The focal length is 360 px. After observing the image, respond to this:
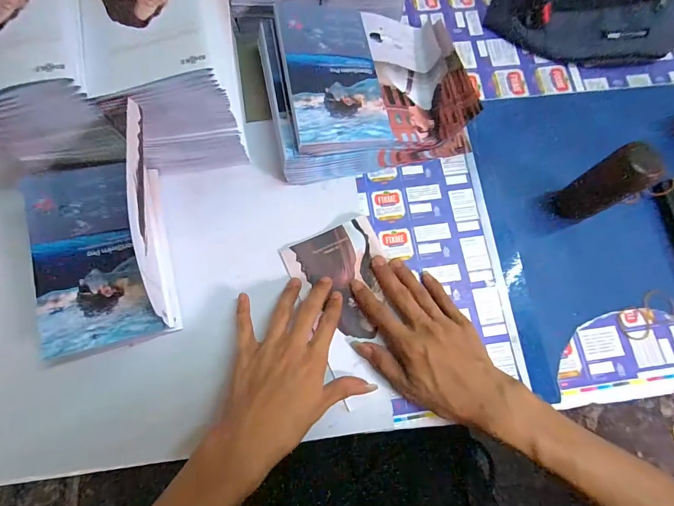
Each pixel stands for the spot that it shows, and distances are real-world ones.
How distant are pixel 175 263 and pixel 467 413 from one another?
0.313 m

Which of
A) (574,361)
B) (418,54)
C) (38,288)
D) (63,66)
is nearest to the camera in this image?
(63,66)

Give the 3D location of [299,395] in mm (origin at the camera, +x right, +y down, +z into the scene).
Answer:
(-30, 115, 292)

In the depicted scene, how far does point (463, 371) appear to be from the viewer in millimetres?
319

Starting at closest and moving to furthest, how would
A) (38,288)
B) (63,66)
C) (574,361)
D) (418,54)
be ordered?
(63,66), (38,288), (574,361), (418,54)

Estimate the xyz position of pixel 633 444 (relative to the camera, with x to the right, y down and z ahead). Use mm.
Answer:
(876, 567, 1066)

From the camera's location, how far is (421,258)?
1.299 ft

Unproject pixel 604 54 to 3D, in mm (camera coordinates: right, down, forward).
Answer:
(344, -255, 466)

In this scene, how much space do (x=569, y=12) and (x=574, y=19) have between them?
1.1 centimetres

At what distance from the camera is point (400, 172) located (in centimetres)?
42.5

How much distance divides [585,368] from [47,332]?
1.685 feet

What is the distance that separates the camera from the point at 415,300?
36.3 centimetres

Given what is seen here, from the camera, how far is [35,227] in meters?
0.341

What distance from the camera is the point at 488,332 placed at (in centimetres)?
37.8

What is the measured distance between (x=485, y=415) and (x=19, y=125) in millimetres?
462

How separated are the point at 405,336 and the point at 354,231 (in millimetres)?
124

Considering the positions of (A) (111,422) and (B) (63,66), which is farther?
(A) (111,422)

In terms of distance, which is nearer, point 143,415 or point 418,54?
point 143,415

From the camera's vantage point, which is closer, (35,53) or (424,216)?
(35,53)

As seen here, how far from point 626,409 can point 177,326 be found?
4.402 feet

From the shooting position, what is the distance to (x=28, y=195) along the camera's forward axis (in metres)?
0.336

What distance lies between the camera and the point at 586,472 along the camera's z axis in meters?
0.285

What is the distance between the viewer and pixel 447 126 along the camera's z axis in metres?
0.409
